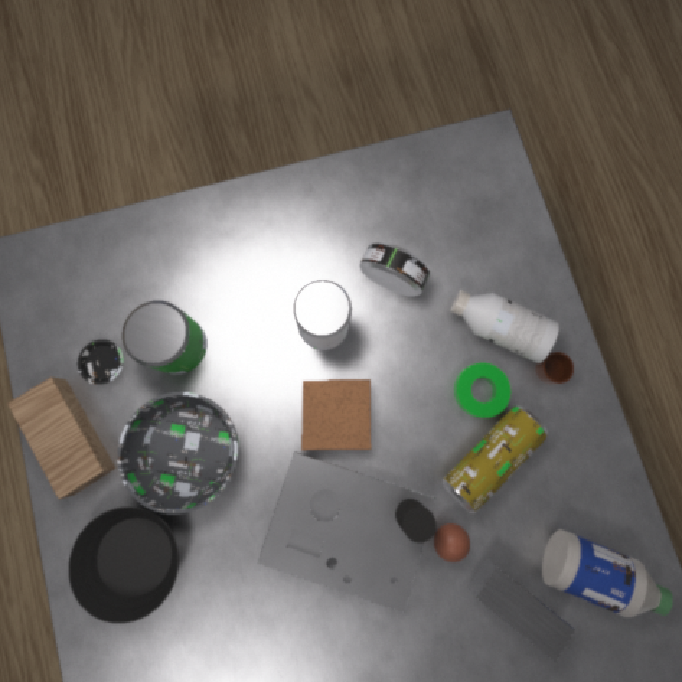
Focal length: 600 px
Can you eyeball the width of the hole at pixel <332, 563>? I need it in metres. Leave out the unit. 0.013
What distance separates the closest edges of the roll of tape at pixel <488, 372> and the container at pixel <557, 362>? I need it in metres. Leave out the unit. 0.043
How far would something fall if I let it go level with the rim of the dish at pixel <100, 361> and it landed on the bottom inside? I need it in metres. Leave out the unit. 0.007
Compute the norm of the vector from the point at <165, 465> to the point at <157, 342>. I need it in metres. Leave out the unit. 0.174
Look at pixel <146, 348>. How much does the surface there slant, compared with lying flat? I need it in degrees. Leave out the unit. 0
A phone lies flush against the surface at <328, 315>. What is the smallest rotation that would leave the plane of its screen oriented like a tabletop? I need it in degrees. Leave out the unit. 0
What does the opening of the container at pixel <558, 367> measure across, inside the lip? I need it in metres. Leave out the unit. 0.034
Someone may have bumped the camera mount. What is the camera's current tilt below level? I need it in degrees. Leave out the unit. 82
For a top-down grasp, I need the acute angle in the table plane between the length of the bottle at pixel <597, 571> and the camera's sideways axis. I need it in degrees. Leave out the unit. 22
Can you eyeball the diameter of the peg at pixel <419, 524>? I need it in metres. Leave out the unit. 0.037
